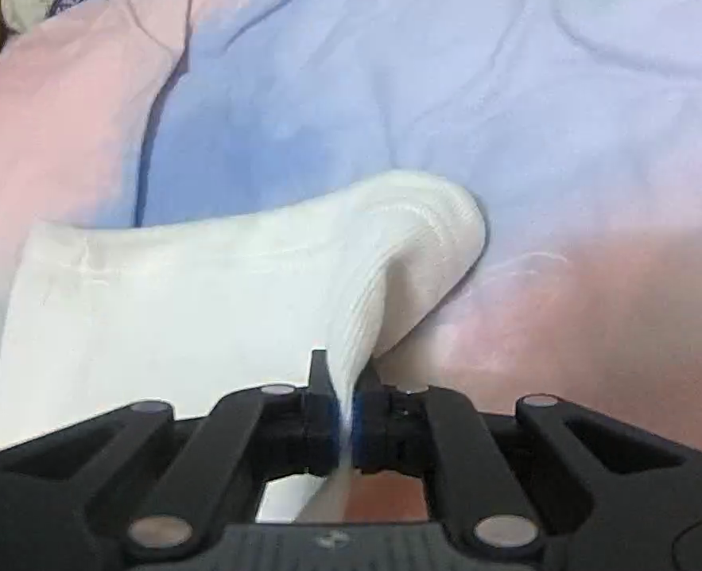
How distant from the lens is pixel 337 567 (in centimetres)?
5.8

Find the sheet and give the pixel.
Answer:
(484, 46)

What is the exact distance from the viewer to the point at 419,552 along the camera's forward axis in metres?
0.06

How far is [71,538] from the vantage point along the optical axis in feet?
0.18

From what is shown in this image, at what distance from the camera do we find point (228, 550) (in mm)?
59

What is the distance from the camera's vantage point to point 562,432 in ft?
0.27

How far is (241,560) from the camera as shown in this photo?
0.06 meters
